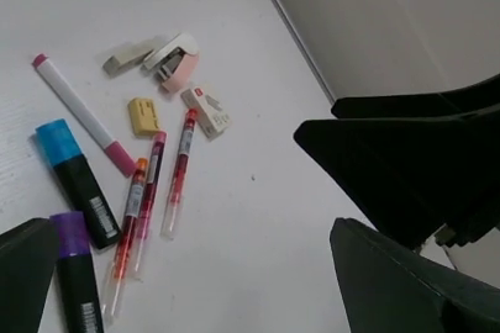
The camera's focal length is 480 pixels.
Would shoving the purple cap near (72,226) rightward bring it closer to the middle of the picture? Yes.
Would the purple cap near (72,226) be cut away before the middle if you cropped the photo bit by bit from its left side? Yes.
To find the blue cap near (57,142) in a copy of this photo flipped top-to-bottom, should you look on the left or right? Left.
